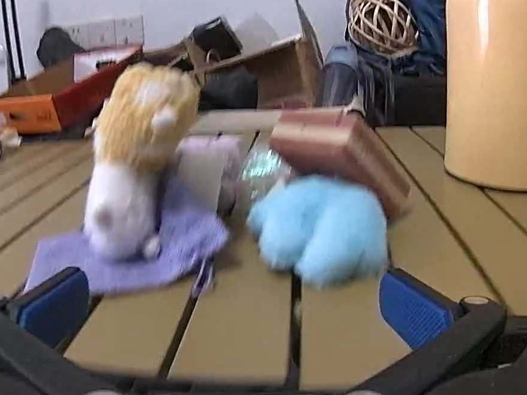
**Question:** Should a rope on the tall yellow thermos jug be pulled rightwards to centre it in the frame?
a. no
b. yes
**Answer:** a.

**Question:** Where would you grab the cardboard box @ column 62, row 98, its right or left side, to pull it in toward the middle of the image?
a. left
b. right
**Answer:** b.

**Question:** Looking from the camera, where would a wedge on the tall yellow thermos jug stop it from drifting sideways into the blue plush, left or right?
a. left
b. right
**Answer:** a.

